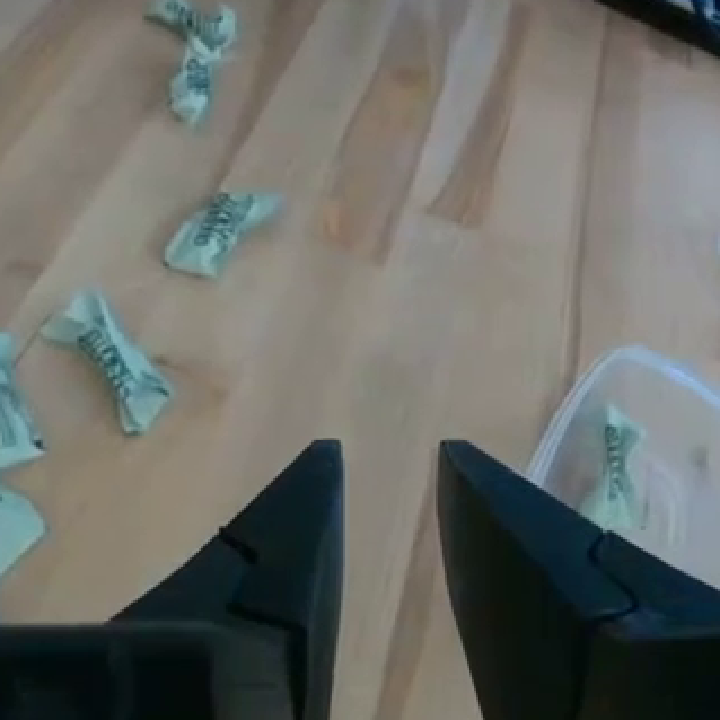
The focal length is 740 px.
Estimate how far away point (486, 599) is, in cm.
8.5
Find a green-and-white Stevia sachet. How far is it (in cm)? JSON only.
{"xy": [82, 326], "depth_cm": 28.1}
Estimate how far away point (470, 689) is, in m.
0.26
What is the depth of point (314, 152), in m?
0.38
